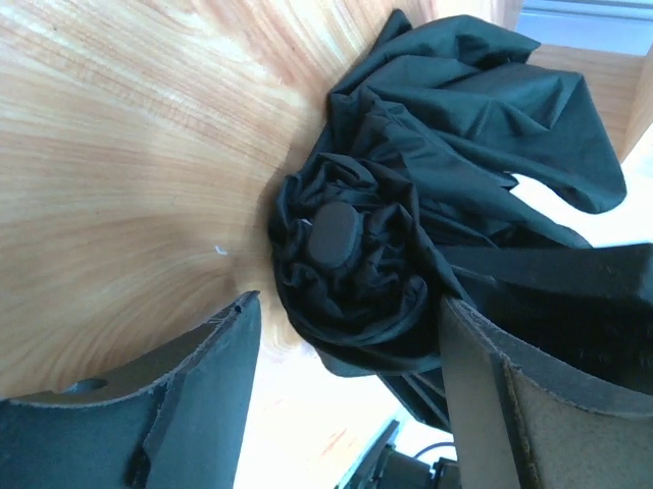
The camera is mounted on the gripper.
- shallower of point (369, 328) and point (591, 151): Point (369, 328).
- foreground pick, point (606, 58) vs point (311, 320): Point (311, 320).
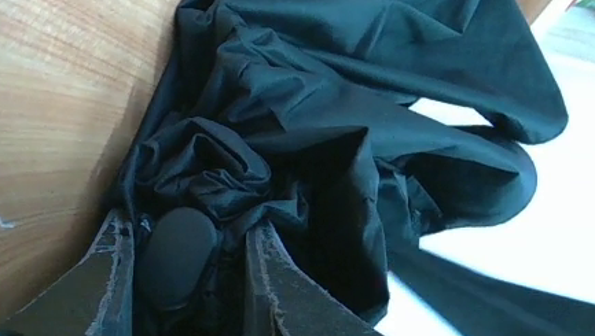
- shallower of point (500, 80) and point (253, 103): Point (253, 103).
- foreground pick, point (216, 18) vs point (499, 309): Point (216, 18).
